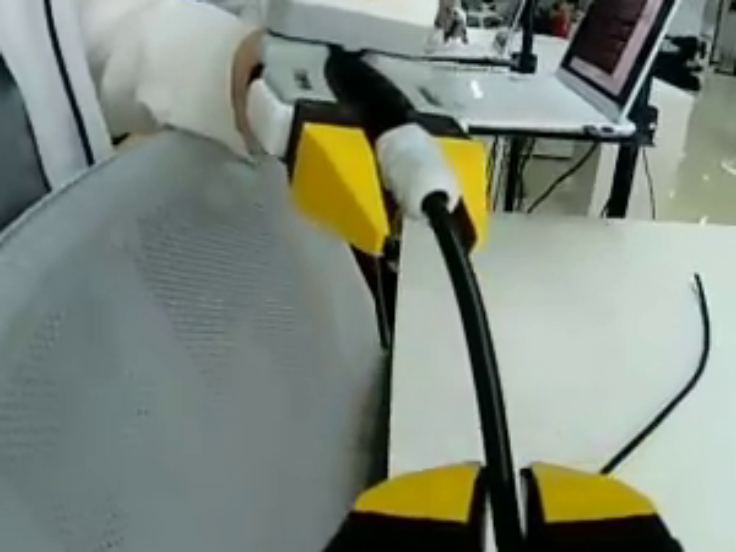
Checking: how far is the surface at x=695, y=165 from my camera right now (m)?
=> About 3.421 meters.
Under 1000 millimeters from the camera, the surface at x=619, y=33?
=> Yep.
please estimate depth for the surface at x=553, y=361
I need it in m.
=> About 0.441 meters.
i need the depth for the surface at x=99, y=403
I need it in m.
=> About 0.203 meters.
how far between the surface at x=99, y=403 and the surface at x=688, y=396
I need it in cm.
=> About 43.7 centimeters.
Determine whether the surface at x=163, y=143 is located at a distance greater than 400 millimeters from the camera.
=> Nope.
